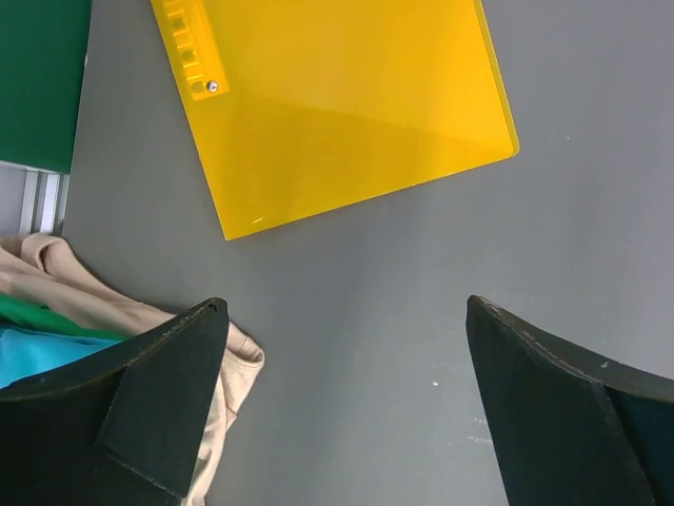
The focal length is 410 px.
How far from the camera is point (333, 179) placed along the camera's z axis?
0.323 meters

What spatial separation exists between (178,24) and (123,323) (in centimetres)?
23.3

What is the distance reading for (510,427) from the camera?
10.8 cm

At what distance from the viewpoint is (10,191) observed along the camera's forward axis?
32.7cm

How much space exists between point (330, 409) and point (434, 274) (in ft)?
0.459

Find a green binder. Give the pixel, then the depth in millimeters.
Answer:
(40, 74), 286 millimeters

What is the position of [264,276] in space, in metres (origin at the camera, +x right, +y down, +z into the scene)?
(-0.062, 0.018, 0.330)

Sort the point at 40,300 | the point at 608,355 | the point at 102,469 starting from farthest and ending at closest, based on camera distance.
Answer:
the point at 608,355
the point at 40,300
the point at 102,469

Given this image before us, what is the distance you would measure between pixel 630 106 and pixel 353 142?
225mm

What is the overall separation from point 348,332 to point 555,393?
0.840 ft

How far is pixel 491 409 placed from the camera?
12.2 centimetres

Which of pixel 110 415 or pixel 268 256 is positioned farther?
pixel 268 256

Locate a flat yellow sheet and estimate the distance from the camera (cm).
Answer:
(337,105), 31.9 cm

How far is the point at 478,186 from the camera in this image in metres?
0.329

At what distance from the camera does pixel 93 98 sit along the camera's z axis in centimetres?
32.0

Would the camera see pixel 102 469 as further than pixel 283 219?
No

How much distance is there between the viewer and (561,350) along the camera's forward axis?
0.093m

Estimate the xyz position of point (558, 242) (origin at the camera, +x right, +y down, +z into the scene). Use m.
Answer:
(0.176, -0.009, 0.333)

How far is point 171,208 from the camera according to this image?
0.326 m
